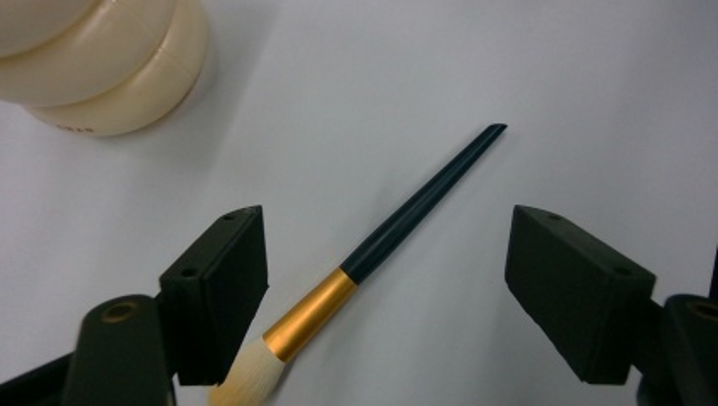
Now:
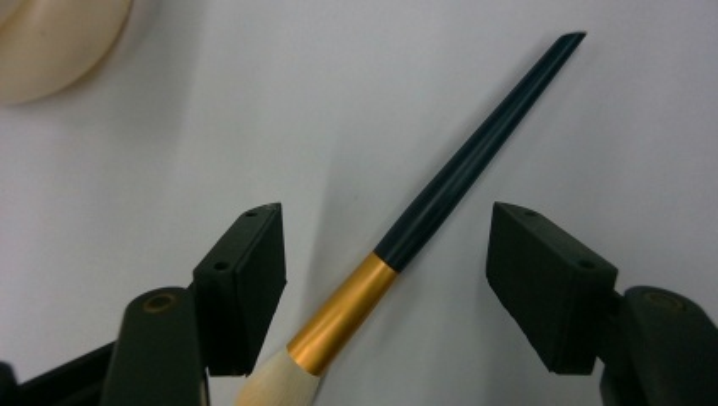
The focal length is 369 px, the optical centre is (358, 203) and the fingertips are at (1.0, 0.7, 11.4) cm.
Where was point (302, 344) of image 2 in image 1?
[275, 333]
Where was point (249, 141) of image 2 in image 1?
[262, 176]
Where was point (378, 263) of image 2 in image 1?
[342, 275]
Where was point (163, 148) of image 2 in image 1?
[198, 176]
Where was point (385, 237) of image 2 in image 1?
[349, 256]
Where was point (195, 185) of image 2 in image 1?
[216, 204]
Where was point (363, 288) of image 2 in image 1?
[328, 293]
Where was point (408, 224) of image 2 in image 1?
[368, 247]
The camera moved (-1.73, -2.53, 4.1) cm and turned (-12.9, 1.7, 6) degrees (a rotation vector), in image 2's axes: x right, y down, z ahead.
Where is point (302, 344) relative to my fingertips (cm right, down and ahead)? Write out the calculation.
In image 1: (275, 333)
Lens distortion: small
Without the rotation = (275, 333) rotated by (12.9, -1.7, -6) degrees = (277, 254)
Parallax in y = 254 - 344 = -90 px
Pixels from centre = 254 - 203 = 51 px
Depth = (focal length * move down - pixels from centre * move ahead) / parallax = (369 * (-2.53) - 51 * 4.1) / (-90) = (-933.57 - 209.1) / (-90) = -1142.67 / (-90) = 12.7 cm
Right of the camera = (x - centre x) * depth / focal length = (302 - 358) * 12.7 / 369 = -1.9 cm
Down from the camera = (y - centre y) * depth / focal length = (344 - 203) * 12.7 / 369 = 4.9 cm
Offset = (right, down, depth) - fingertips = (-1.9, 4.9, 12.7) - (1.0, 0.7, 11.4) = (-2.9, 4.2, 1.3) cm
Would the fingertips close on that exact spot? no
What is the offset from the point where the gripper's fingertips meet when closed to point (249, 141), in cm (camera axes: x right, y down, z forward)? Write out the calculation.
In image 1: (262, 176)
Lens distortion: small
Without the rotation = (262, 176) rotated by (12.9, -1.7, -6) degrees = (239, 101)
Parallax in y = 101 - 141 = -40 px
Pixels from centre = 101 - 203 = -102 px
Depth = (focal length * move down - pixels from centre * move ahead) / parallax = (369 * (-2.53) - (-102) * 4.1) / (-40) = (-933.57 - (-418.2)) / (-40) = -515.37 / (-40) = 12.9 cm
Right of the camera = (x - centre x) * depth / focal length = (249 - 358) * 12.9 / 369 = -3.8 cm
Down from the camera = (y - centre y) * depth / focal length = (141 - 203) * 12.9 / 369 = -2.2 cm
Offset = (right, down, depth) - fingertips = (-3.8, -2.2, 12.9) - (1.0, 0.7, 11.4) = (-4.8, -2.9, 1.5) cm
Would the fingertips close on that exact spot? no
